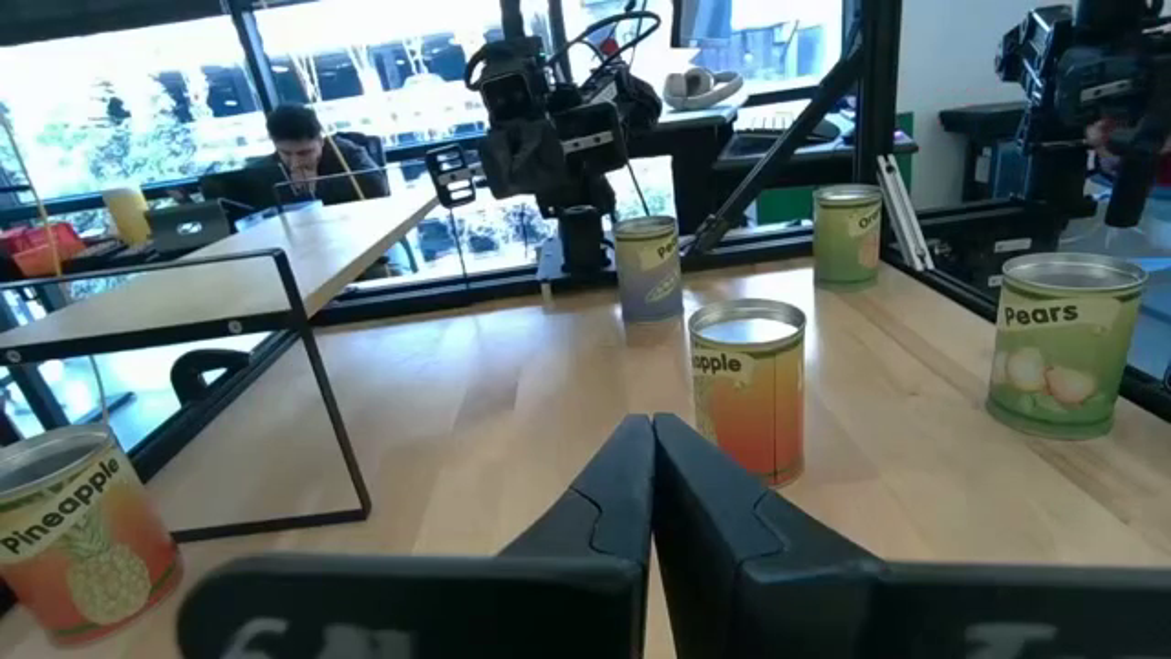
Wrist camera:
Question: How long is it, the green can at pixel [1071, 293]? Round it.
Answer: 11 cm

